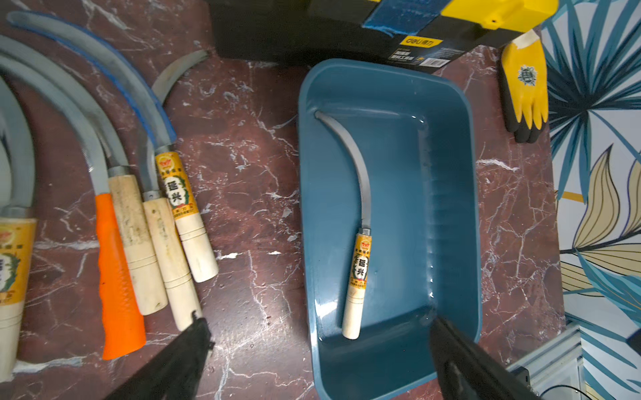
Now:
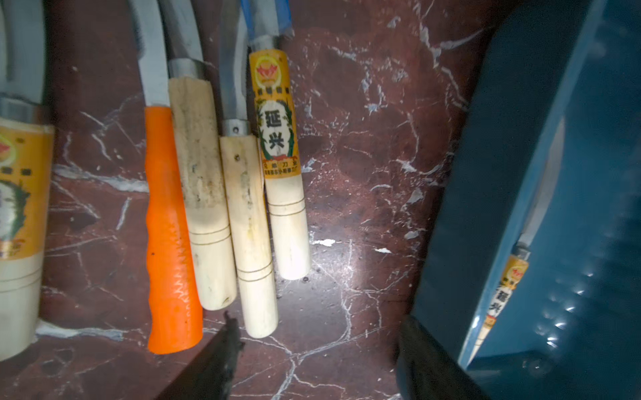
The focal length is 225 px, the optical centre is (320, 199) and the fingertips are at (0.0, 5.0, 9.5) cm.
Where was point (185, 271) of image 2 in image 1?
[127, 291]
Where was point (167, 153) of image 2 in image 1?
[110, 218]
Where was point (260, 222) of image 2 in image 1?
[175, 247]
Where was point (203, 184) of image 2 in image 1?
[133, 230]
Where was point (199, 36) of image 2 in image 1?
[125, 153]
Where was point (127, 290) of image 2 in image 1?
[85, 321]
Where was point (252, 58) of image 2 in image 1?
[156, 158]
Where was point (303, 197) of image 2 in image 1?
[202, 226]
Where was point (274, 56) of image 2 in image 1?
[168, 155]
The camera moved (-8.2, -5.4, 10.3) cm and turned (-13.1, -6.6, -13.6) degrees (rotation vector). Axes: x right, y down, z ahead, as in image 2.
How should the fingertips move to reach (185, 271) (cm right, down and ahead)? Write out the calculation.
Match in image 1: (127, 291)
Lens distortion: small
With the camera's turn undone = (127, 291) rotated by (13.1, 6.6, 13.6) degrees = (166, 192)
Disparity in y = 192 - 271 = -79 px
Pixels from centre = 192 - 199 = -7 px
Depth = (focal length * move down - pixels from centre * move ahead) / disparity = (225 * (-5.4) - (-7) * 10.3) / (-79) = (-1215 - (-72.1)) / (-79) = -1142.9 / (-79) = 14.5 cm
Right of the camera ≈ -8.7 cm
Down from the camera ≈ 4.4 cm
From the fingertips = (right, down, depth) - fingertips = (-8.7, 4.4, 14.5) - (0.0, 5.0, 9.5) = (-8.7, -0.6, 5.0) cm
Between the fingers? no
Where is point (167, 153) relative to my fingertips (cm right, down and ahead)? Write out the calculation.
Match in image 1: (110, 218)
Lens distortion: small, but non-square pixels can throw off triangulation
Depth ≈ 12.6 cm
Right of the camera ≈ -8.5 cm
Down from the camera ≈ -2.4 cm
From the fingertips = (right, down, depth) - fingertips = (-8.5, -2.4, 12.6) - (0.0, 5.0, 9.5) = (-8.5, -7.4, 3.1) cm
Between the fingers? no
